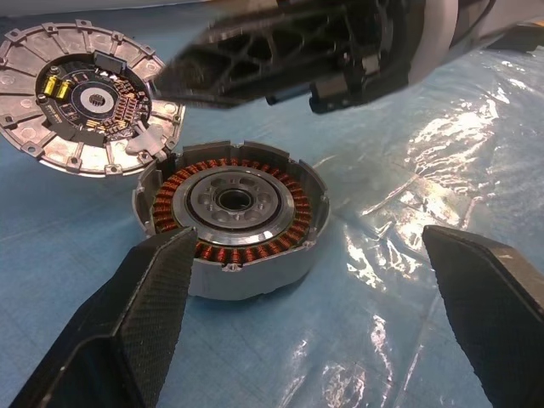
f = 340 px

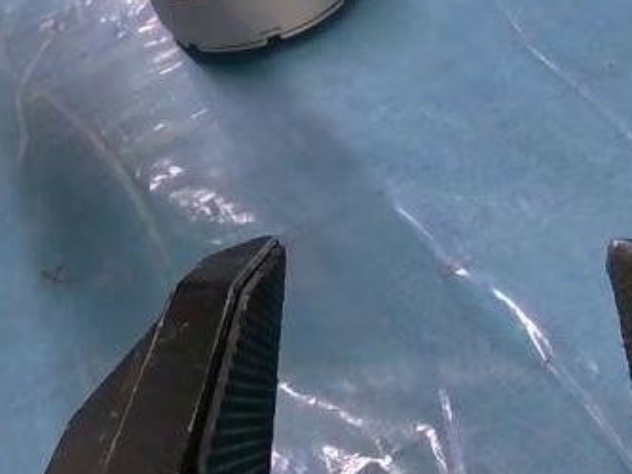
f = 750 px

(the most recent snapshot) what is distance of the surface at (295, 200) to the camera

Looks like 25.1cm.

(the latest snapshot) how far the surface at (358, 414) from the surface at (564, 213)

Around 8.4cm.

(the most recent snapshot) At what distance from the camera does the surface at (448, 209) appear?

I'd estimate 23.0cm.

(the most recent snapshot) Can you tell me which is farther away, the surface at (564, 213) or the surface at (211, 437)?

I think the surface at (564, 213).

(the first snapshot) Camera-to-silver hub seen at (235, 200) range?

17.4cm.

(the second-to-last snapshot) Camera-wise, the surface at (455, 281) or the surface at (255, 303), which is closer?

Looks like the surface at (455, 281).

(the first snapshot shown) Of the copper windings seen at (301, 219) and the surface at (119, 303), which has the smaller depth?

Going with the surface at (119, 303).

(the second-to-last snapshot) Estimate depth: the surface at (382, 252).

Approximately 20.4cm.

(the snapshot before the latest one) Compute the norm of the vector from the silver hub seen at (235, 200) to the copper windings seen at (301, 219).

Just about 3.5cm.

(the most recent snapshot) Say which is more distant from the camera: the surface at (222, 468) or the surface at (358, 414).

Farther: the surface at (358, 414)

